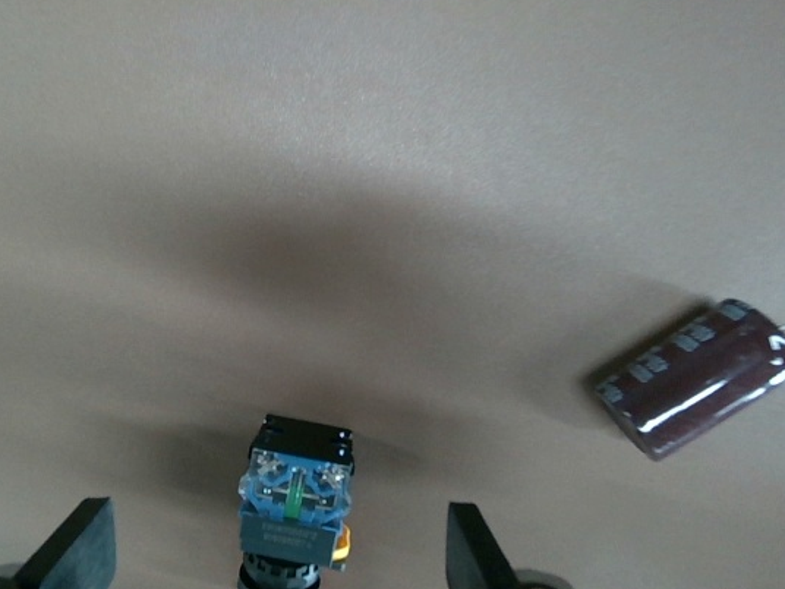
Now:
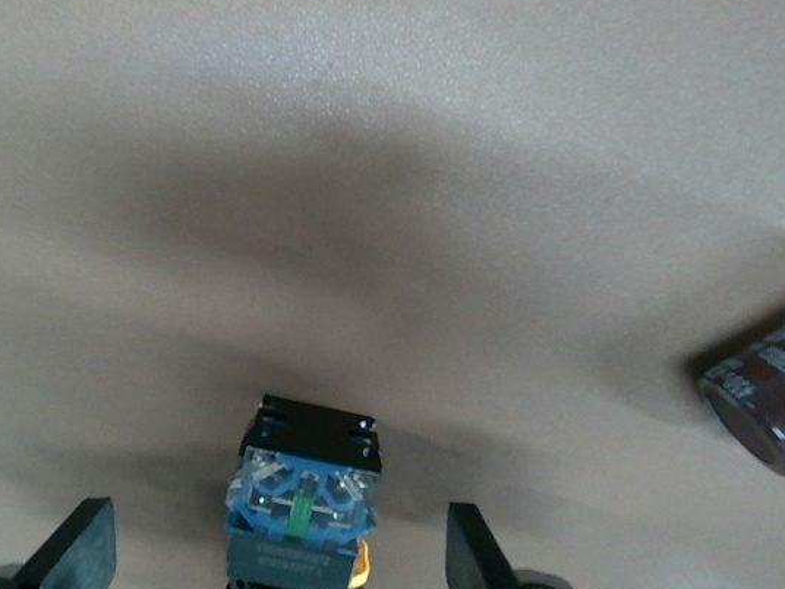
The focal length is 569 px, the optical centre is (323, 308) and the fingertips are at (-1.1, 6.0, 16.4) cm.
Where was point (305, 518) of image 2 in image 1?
[298, 503]
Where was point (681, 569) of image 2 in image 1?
[604, 546]
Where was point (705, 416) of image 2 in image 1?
[604, 421]
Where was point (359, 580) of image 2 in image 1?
[341, 553]
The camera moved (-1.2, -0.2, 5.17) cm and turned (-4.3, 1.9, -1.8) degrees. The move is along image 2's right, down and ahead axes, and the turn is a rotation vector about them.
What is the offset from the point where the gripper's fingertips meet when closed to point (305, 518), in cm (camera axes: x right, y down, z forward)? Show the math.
Match in image 1: (298, 503)
Lens distortion: small
Without the rotation = (298, 503) rotated by (4.3, -1.9, 1.8) degrees = (274, 456)
Shift in y = 456 - 518 = -62 px
Pixels from centre = 456 - 308 = 148 px
Depth = (focal length × move down - pixels from centre × move ahead) / shift = (569 × (-0.2) - 148 × 5.17) / (-62) = (-113.8 - 765.16) / (-62) = -878.96 / (-62) = 14.2 cm
Right of the camera = (x - centre x) × depth / focal length = (305 - 323) × 14.2 / 569 = -0.4 cm
Down from the camera = (y - centre y) × depth / focal length = (518 - 308) × 14.2 / 569 = 5.2 cm
From the fingertips = (right, down, depth) - fingertips = (-0.4, 5.2, 14.2) - (-1.1, 6.0, 16.4) = (0.7, -0.8, -2.2) cm
Between the fingers? yes
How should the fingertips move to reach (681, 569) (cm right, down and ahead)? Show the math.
Match in image 1: (604, 546)
Lens distortion: small
Without the rotation = (604, 546) rotated by (4.3, -1.9, 1.8) degrees = (567, 502)
Shift in x = 567 - 681 = -114 px
Pixels from centre = 567 - 323 = 244 px
Depth = (focal length × move right - pixels from centre × move ahead) / shift = (569 × (-1.2) - 244 × 5.17) / (-114) = (-682.8 - 1261.48) / (-114) = -1944.28 / (-114) = 17.1 cm
Right of the camera ≈ 11.0 cm
Down from the camera ≈ 7.9 cm
From the fingertips = (right, down, depth) - fingertips = (11.0, 7.9, 17.1) - (-1.1, 6.0, 16.4) = (12.1, 1.9, 0.7) cm
Between the fingers? no
